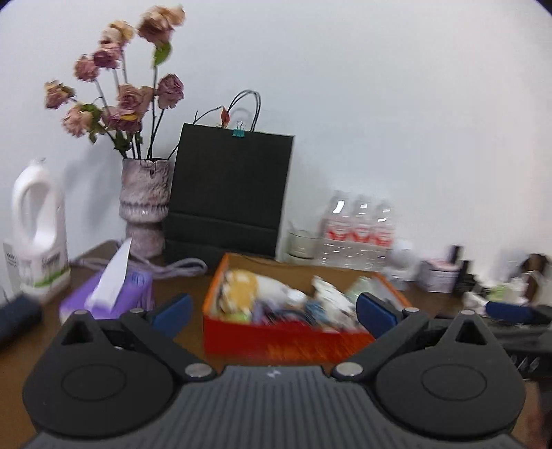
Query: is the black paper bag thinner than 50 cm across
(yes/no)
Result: Yes.
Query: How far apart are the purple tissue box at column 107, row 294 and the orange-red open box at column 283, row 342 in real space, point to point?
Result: 23.1 cm.
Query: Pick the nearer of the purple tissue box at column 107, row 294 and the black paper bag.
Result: The purple tissue box.
